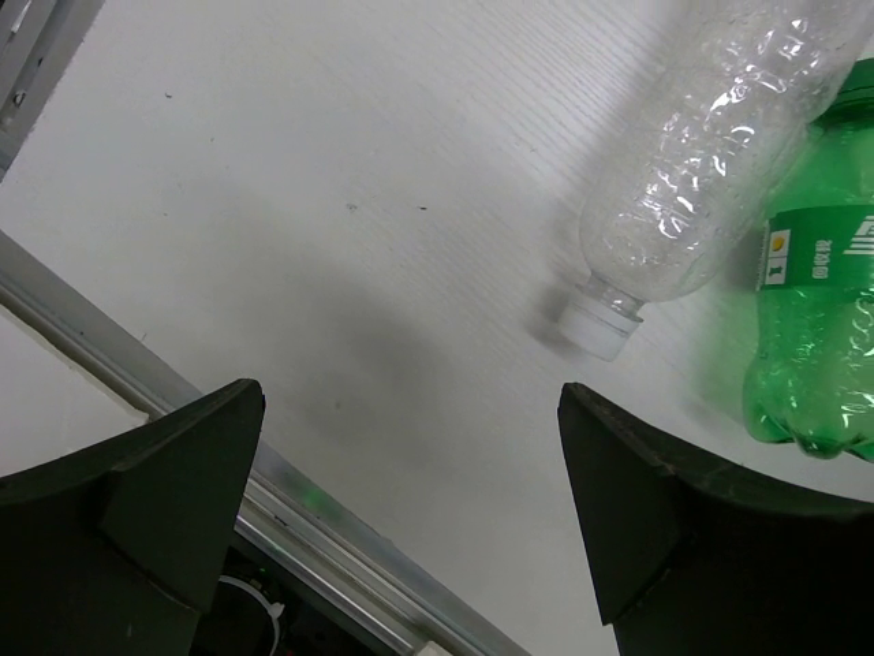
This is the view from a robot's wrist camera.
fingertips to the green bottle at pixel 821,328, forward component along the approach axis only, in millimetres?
Around 53 millimetres

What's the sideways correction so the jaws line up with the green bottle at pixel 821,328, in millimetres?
160 millimetres right

